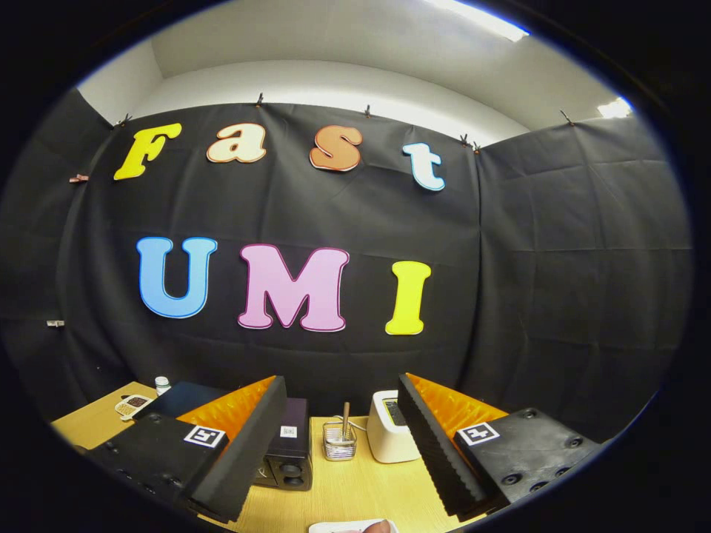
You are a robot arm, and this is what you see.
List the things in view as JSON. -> ["black cloth backdrop", "colourful letters", "clips", "gripper fingers", "wooden table", "black box-shaped device", "wire holder", "white appliance", "small white bottle", "ceiling lights"]
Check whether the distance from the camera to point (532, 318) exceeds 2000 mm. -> Nope
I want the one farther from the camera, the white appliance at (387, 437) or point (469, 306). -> Point (469, 306)
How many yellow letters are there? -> Two
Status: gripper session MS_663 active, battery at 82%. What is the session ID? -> MS_663
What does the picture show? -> A fisheye view past two gripper fingers of a wooden table with several objects on it, in front of a black cloth backdrop with colourful letters.
